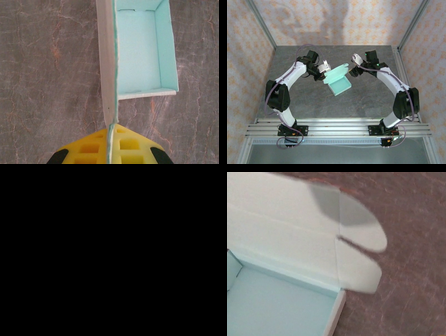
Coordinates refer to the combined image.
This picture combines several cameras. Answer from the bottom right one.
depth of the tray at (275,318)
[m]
0.263 m
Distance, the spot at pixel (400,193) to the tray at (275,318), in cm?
25.8 cm
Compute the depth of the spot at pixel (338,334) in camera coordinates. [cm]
25.0 cm
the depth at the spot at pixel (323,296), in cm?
27.2 cm
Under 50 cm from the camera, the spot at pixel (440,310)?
Yes
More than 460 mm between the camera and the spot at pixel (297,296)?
No
